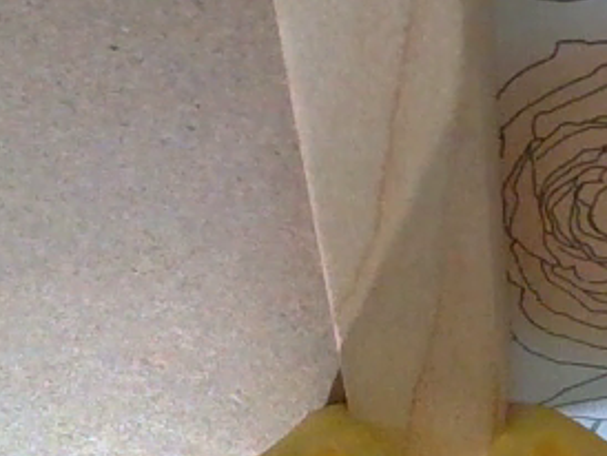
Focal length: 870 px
> I want to know how far the spot at pixel [508, 45] is from the camera. Report lengths in centimeters. Round it.
8 cm
> If I'm looking through this camera, how far away is the spot at pixel [273, 408]? Report lengths in centimeters. Round it.
11 cm
> Tell me how far into the scene the spot at pixel [244, 65] sits, measured from the camera. Report lengths in centimeters. Round it.
8 cm
> Does the gap between the lens and the spot at pixel [78, 381] exceed 20 cm? Return a boolean.
false
> Need depth of the spot at pixel [96, 38] from the camera. Report lengths in centimeters. Round it.
9 cm
> What's the camera depth reading for the spot at pixel [247, 136]? Report lengths in centimeters. Round it.
9 cm
